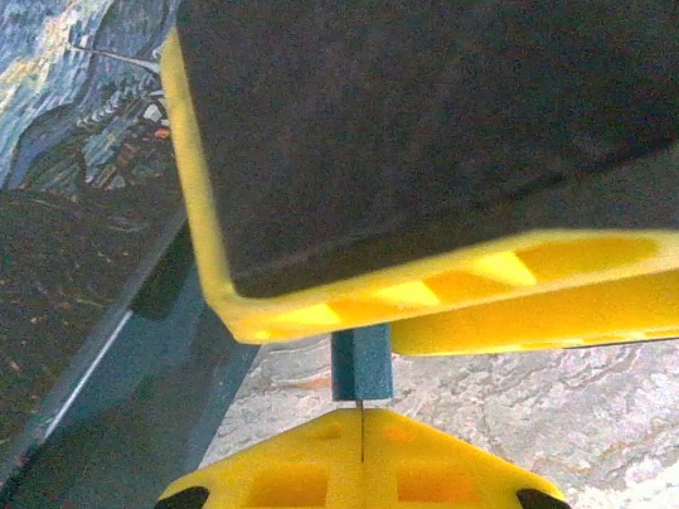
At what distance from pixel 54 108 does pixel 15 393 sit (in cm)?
5.5

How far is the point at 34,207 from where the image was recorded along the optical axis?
0.273ft

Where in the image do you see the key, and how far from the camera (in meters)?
(360, 420), 0.084 meters

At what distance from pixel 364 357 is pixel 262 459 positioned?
26 millimetres

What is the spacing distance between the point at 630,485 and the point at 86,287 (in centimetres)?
13.7

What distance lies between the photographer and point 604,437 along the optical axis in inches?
5.21

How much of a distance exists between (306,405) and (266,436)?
14 millimetres

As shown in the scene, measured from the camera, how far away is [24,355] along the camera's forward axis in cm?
7.0

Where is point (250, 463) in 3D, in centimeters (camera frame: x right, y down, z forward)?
(-1.3, 3.0, 7.1)

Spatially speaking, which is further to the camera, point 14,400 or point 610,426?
point 610,426

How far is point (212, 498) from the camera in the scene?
0.06 m

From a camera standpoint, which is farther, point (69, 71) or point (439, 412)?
point (439, 412)

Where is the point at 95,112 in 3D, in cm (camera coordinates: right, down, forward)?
(-4.6, -2.7, 9.4)

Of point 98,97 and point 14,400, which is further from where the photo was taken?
point 98,97

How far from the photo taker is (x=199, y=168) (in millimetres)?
48

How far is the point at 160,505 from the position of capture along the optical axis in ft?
0.20

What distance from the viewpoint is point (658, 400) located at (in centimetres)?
13.7

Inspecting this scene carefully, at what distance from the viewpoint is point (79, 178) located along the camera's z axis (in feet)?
0.28
